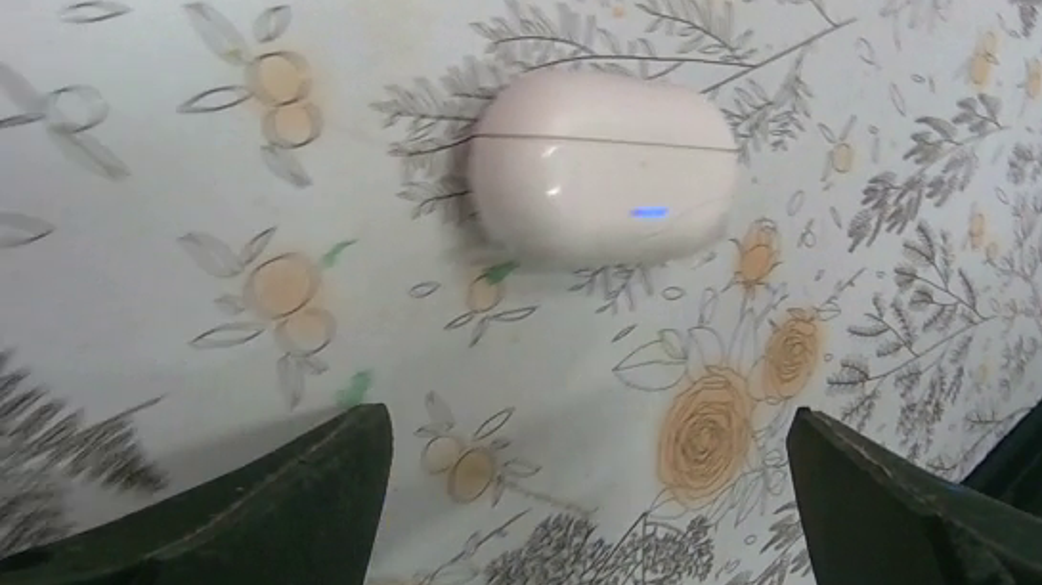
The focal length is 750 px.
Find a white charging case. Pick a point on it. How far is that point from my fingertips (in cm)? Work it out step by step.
Where the fingertips would meet: pixel (589, 426), depth ≈ 14.9 cm
White charging case: pixel (593, 167), depth ≈ 14.9 cm
Forward = object depth - fingertip depth = 14.9 - 14.9 = 0.0 cm
Right of the fingertips ≈ 0.1 cm
Down from the fingertips ≈ -5.2 cm
Straight-line distance = √(forward² + right² + down²) = √(0.0² + 0.1² + (-5.2)²) = 5.2 cm
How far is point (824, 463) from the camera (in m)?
0.131
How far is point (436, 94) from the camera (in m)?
0.149
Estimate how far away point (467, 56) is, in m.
0.152
